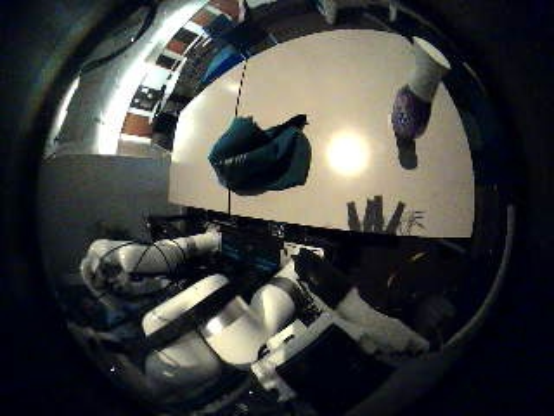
[request] How far does the surface at <324, 101> sit from the pale glossy worktop near <347, 96>? Spell it out.
[reply] seven centimetres
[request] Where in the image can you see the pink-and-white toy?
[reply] no pink-and-white toy in view
